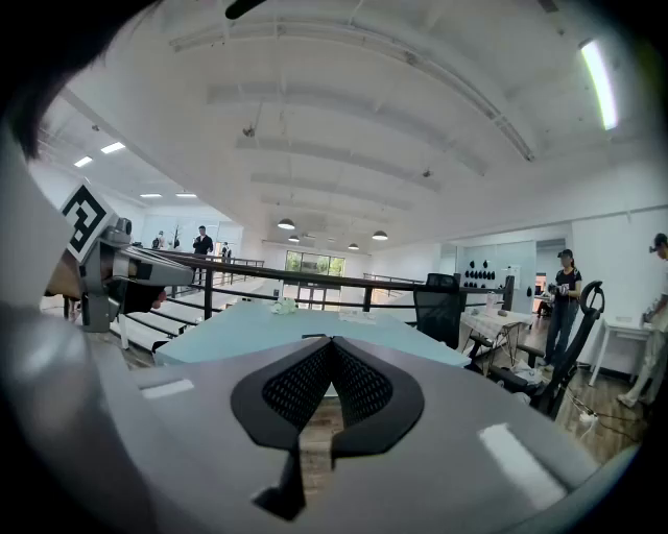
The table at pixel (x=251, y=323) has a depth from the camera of 70.2cm.
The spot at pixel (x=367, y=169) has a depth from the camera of 372.8cm.
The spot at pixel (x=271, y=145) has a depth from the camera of 303.0cm.
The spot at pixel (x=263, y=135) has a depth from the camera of 271.9cm.
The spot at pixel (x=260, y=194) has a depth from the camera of 496.6cm.
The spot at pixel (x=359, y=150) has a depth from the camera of 312.2cm.
